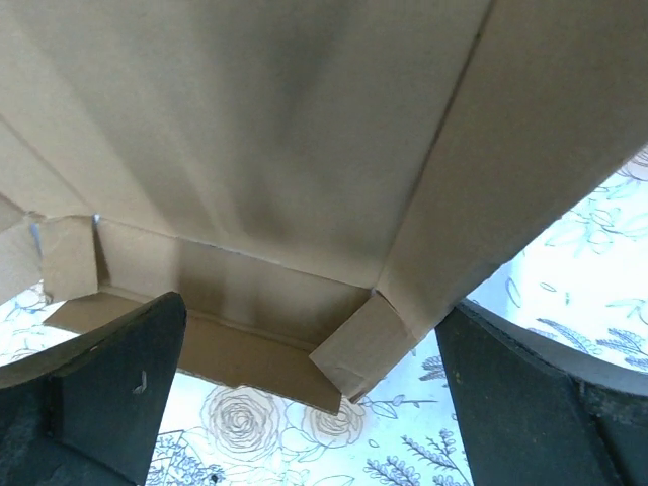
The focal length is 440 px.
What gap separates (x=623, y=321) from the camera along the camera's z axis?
0.594 feet

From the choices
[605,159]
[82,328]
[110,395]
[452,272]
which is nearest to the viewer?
[605,159]

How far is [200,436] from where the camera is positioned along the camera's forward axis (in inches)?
7.80

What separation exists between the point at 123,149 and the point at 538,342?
0.410 feet

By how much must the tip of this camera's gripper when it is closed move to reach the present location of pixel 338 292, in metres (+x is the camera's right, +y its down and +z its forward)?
(0.011, 0.000, 0.032)

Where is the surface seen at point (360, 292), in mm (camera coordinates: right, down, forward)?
(15, 20, 178)

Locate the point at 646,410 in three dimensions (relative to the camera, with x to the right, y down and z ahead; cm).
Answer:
(4.1, 2.1, 5.6)

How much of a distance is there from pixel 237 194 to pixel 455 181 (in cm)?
7.0

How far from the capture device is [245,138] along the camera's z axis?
4.30 inches

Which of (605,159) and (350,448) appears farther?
(350,448)

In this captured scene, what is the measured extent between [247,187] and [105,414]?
71 mm

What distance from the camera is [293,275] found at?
18.3cm

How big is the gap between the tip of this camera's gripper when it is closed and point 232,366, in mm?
52

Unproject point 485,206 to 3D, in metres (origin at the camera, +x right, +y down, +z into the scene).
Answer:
(0.034, -0.008, 0.093)

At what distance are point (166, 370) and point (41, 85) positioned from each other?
0.086 m

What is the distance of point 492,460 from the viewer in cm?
10.3

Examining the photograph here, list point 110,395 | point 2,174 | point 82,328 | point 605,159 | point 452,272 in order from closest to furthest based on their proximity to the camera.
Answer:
point 605,159 < point 110,395 < point 452,272 < point 2,174 < point 82,328

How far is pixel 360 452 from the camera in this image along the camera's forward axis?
0.192m

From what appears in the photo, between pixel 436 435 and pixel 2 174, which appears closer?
pixel 2 174

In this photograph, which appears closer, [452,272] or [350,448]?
[452,272]

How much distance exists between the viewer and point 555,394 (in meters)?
0.076

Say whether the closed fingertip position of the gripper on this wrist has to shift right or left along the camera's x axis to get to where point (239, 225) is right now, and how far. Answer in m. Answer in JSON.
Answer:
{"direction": "left", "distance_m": 0.025}

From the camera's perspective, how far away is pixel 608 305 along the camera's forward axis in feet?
0.595

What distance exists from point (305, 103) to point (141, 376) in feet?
0.257

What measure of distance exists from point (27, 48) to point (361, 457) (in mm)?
189

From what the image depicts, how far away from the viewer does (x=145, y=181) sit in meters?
0.148

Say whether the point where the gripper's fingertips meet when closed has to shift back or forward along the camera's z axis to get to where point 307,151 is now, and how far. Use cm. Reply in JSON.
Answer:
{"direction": "back", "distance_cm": 4.1}
